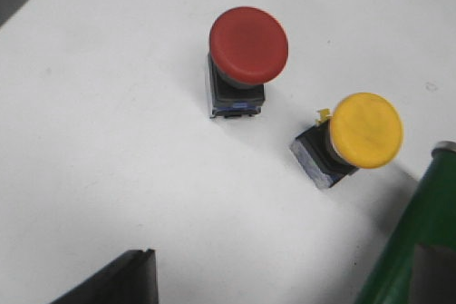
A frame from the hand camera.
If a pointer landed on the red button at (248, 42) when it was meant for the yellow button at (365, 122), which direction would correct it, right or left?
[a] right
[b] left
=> a
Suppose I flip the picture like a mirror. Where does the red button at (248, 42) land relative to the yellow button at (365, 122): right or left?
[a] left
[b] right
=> b
